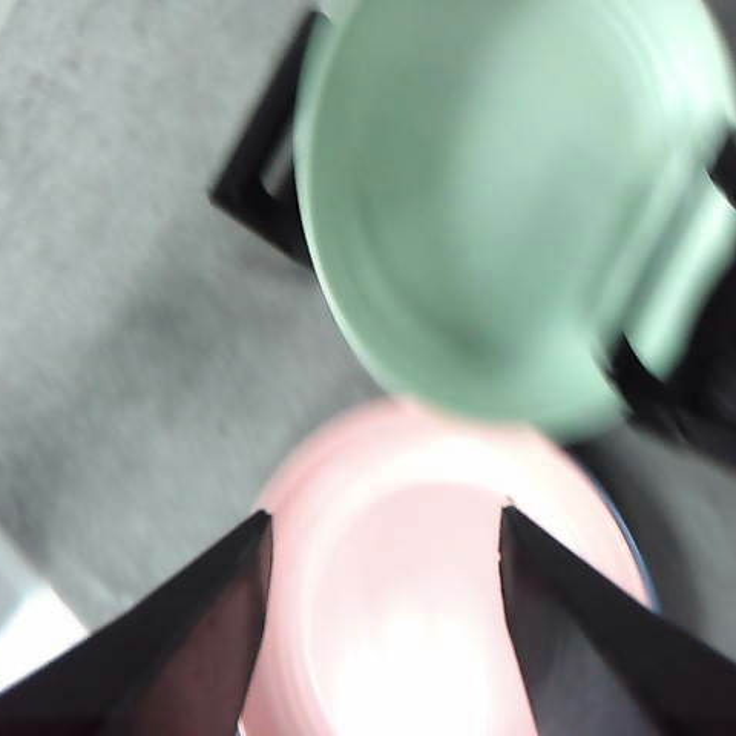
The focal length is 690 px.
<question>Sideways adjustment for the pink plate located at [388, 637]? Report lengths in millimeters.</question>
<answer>Right by 3mm</answer>
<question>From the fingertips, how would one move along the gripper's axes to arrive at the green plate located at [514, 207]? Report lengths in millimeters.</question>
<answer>Right by 56mm, up by 28mm, forward by 194mm</answer>
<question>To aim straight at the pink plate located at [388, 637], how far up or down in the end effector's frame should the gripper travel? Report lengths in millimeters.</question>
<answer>Down by 176mm</answer>
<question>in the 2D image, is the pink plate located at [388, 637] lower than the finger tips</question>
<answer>Yes</answer>
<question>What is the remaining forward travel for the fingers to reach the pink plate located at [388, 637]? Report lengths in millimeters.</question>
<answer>~165mm</answer>
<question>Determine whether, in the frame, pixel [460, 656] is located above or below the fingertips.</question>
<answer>Below</answer>
